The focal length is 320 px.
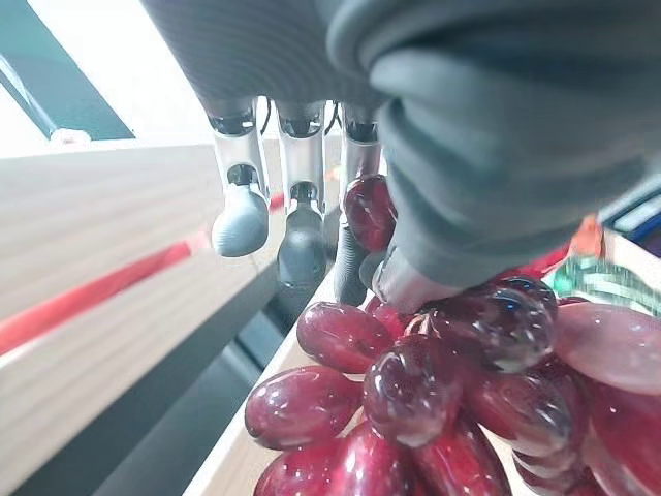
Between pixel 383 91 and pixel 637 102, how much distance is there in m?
0.039

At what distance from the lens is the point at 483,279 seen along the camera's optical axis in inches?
2.97

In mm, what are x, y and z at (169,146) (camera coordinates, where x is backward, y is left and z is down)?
(-207, 107, -79)

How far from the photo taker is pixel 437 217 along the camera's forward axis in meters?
0.067

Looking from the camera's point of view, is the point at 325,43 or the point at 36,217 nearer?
the point at 325,43

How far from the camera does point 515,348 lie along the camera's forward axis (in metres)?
0.076

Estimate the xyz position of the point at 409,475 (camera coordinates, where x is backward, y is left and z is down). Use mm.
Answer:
(-74, -17, 47)

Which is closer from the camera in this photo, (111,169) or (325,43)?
(325,43)

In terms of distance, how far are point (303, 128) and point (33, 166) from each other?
11.9 cm

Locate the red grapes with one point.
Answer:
[413, 383]

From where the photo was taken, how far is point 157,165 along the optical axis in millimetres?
198

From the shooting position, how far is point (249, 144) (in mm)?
119

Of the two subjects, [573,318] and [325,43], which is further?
[573,318]

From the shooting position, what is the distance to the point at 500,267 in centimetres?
7.1

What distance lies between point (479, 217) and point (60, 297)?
177mm

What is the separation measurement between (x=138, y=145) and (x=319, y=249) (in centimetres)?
13.8

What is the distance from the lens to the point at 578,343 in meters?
0.082

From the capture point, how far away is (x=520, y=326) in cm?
7.5
